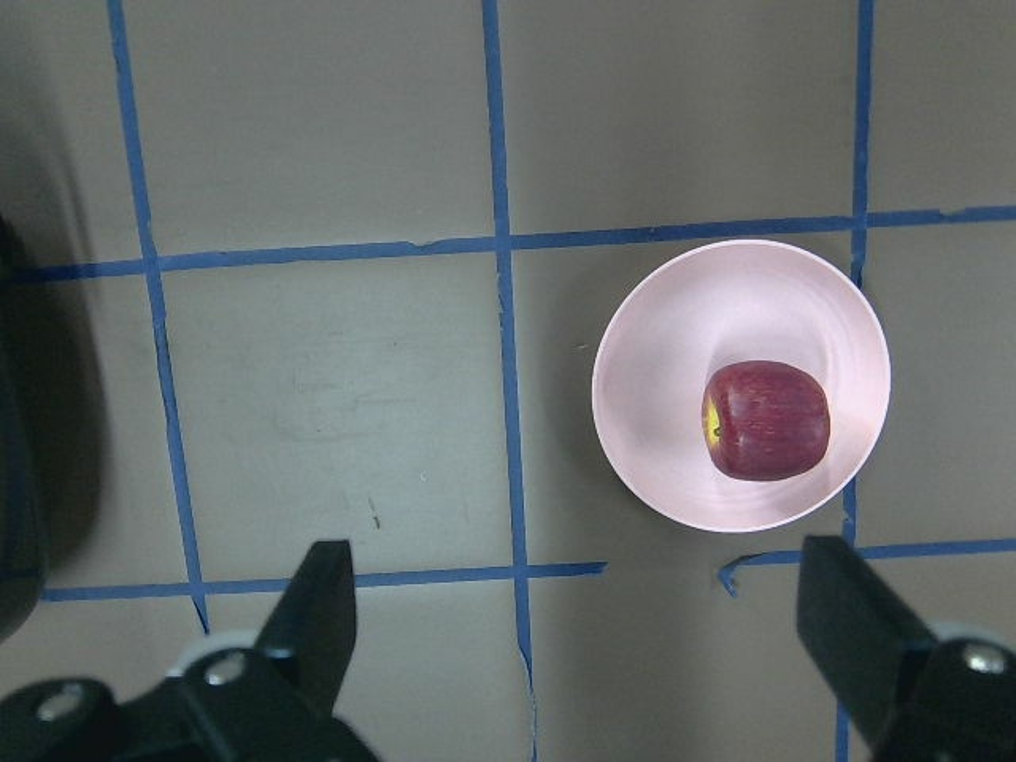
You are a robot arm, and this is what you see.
### Were the photo reflected across its horizontal midline, where would the dark red apple end up, left or right?
right

### To tow the dark red apple further from the centre of the photo, which side of it should the rope be tied to, right or left?
right

### Which of the image's two halves, left or right, should you print if you want the wide pale pink plate located at x=667, y=461 out of the print?
left

### If held right in front of the wrist camera, which would block less of the view, the wide pale pink plate located at x=667, y=461 or the dark red apple?
the dark red apple

